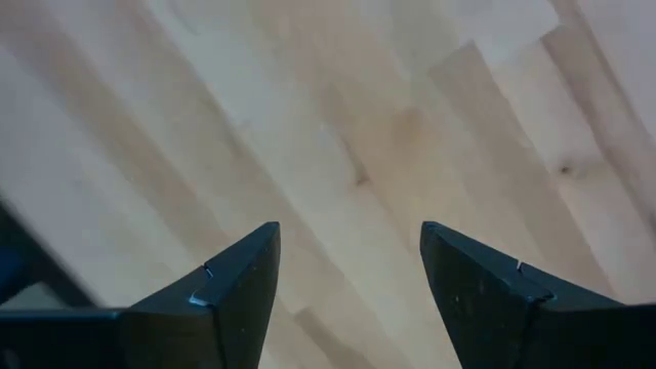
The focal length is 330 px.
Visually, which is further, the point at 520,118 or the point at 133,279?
the point at 133,279

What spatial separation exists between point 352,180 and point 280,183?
0.042 metres

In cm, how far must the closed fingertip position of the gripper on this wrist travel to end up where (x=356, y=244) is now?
9.5

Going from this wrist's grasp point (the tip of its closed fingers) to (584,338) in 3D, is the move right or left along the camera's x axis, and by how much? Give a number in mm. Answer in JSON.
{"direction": "right", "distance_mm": 26}

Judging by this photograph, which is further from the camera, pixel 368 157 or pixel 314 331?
pixel 314 331

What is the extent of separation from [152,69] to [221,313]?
167 mm

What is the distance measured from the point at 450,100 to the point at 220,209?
0.479 ft

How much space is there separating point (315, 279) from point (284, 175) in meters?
0.068

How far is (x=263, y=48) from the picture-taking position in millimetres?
179

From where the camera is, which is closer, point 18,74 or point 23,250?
point 18,74

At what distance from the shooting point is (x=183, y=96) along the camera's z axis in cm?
18.5

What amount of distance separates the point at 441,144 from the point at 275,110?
0.096 metres

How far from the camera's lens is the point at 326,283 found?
20.8 centimetres

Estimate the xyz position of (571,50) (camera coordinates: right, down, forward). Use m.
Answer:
(0.133, -0.072, 0.179)

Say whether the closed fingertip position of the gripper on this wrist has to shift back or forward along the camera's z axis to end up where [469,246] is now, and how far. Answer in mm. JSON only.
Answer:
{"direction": "back", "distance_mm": 26}

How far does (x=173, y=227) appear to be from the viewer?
0.656 ft

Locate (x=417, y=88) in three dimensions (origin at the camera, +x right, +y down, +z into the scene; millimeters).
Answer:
(50, -53, 184)

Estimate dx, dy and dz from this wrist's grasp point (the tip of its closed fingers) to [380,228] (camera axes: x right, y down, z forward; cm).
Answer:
(2.2, 0.8, 9.1)

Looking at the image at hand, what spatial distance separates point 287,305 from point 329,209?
0.069 meters

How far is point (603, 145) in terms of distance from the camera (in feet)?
0.623

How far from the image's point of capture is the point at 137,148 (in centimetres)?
19.0

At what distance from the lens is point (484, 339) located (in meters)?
0.072

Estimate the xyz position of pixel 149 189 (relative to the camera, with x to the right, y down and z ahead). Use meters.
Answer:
(-0.105, 0.003, 0.195)

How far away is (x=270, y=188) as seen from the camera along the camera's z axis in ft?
0.640

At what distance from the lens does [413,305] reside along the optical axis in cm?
21.1
